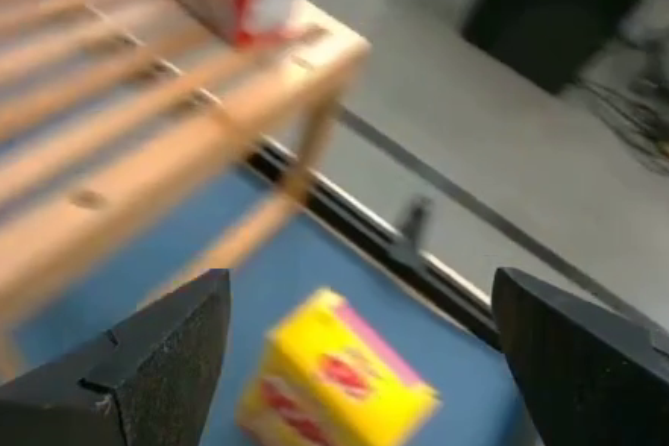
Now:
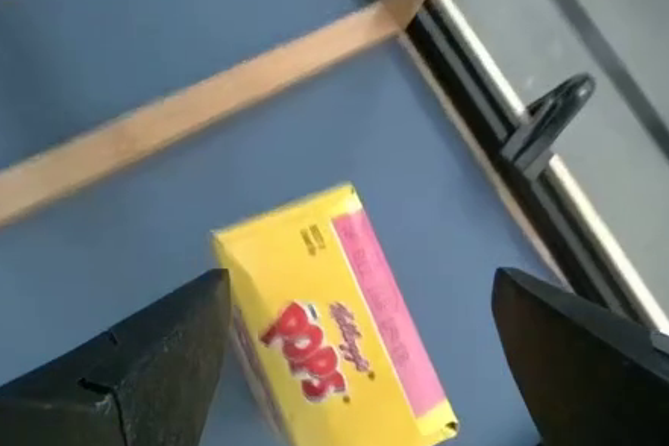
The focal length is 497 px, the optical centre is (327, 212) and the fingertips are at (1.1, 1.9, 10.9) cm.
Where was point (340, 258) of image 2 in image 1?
[341, 325]
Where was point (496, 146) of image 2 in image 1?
[389, 257]
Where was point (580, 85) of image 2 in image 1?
[423, 203]
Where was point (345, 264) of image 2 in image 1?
[345, 328]
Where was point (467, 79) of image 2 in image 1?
[355, 221]
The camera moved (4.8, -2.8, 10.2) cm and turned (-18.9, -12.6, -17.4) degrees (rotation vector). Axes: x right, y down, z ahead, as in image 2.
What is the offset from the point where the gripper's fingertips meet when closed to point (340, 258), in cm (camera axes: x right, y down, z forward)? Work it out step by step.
Match in image 1: (341, 325)
Lens distortion: small
Without the rotation = (341, 325) rotated by (18.9, 12.6, 17.4) degrees = (441, 177)
Shift in x = 441 - 340 = 101 px
Pixels from centre = 441 - 327 = 114 px
Depth = (focal length × move right - pixels from centre × move ahead) / shift = (497 × 4.8 - 114 × 10.2) / 101 = (2385.6 - 1162.8) / 101 = 1222.8 / 101 = 12.1 cm
Right of the camera = (x - centre x) × depth / focal length = (340 - 327) × 12.1 / 497 = 0.3 cm
Down from the camera = (y - centre y) × depth / focal length = (258 - 212) × 12.1 / 497 = 1.1 cm
From the fingertips = (right, down, depth) - fingertips = (0.3, 1.1, 12.1) - (1.1, 1.9, 10.9) = (-0.8, -0.8, 1.2) cm
Would the fingertips close on that exact spot? maybe
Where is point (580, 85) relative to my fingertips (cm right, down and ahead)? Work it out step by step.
Match in image 1: (423, 203)
Lens distortion: small
Without the rotation = (423, 203) rotated by (18.9, 12.6, 17.4) degrees = (576, 79)
Shift in y = 79 - 85 = -6 px, too small to triangulate
Depth ≈ 25.7 cm
Right of the camera = (x - centre x) × depth / focal length = (580 - 327) × 25.7 / 497 = 13.1 cm
Down from the camera = (y - centre y) × depth / focal length = (85 - 212) × 25.7 / 497 = -6.6 cm
From the fingertips = (right, down, depth) - fingertips = (13.1, -6.6, 25.7) - (1.1, 1.9, 10.9) = (12.0, -8.5, 14.8) cm
Would the fingertips close on that exact spot? no
